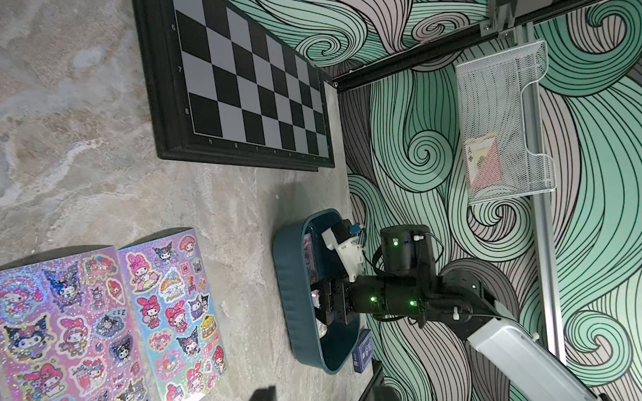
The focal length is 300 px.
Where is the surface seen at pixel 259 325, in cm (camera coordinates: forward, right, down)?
(42.3, -8.9, 17.0)

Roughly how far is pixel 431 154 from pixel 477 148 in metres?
0.130

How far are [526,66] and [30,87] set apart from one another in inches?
28.75

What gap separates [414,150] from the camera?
30.53 inches

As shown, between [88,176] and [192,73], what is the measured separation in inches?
5.67

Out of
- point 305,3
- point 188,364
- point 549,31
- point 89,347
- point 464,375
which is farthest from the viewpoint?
point 464,375

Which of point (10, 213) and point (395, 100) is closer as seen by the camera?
point (10, 213)

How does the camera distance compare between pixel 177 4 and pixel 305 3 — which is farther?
pixel 305 3

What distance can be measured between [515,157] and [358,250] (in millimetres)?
395

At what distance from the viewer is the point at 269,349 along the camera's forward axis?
43.4cm

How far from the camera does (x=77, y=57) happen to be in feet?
0.919

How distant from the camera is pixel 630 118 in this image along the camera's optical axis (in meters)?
0.587

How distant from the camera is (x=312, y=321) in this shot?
435 mm

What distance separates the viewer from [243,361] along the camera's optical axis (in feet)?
1.273

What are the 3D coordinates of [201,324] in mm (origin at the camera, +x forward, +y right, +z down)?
(336, -136, 134)

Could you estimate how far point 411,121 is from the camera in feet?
2.549

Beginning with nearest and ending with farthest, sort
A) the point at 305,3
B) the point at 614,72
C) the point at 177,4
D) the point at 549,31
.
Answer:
the point at 177,4 < the point at 305,3 < the point at 614,72 < the point at 549,31

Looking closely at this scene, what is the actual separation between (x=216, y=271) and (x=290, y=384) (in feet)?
0.744

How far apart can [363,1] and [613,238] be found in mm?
658

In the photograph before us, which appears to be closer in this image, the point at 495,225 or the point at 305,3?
the point at 305,3

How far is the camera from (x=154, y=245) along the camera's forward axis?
30.6cm

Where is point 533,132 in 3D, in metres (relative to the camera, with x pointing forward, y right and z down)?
(0.616, 0.430, -0.126)

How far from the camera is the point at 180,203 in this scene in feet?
1.129
